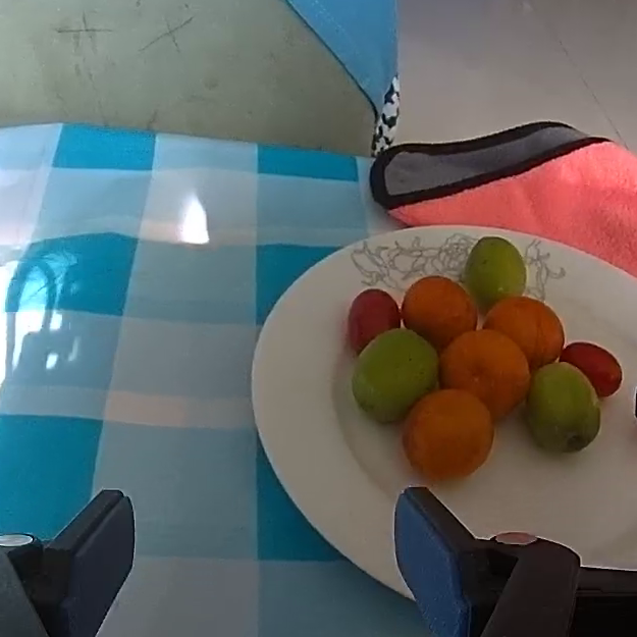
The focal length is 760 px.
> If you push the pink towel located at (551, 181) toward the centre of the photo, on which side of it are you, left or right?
Right.
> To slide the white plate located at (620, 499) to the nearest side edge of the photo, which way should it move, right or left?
Right.
